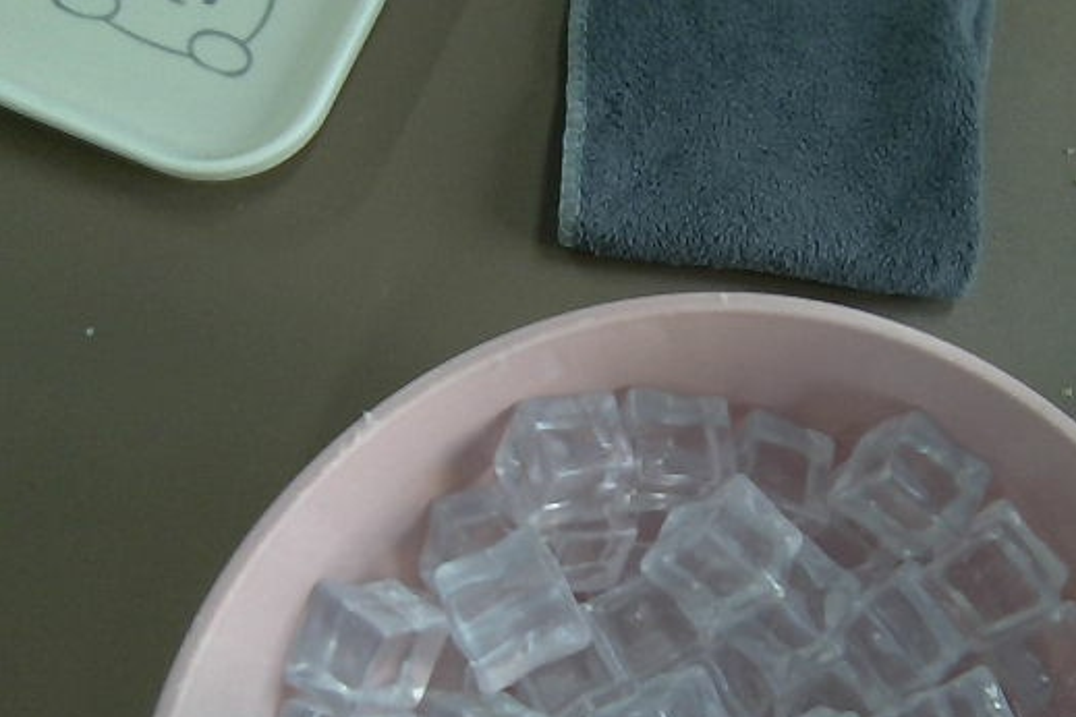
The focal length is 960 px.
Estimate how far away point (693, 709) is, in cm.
21.0
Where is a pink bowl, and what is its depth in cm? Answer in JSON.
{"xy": [834, 365], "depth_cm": 20.1}
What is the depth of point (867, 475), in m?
0.211
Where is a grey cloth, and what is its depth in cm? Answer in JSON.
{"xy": [793, 137], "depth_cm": 27.9}
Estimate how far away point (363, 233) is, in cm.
27.4
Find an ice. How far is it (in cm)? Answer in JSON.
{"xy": [367, 641], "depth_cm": 19.5}
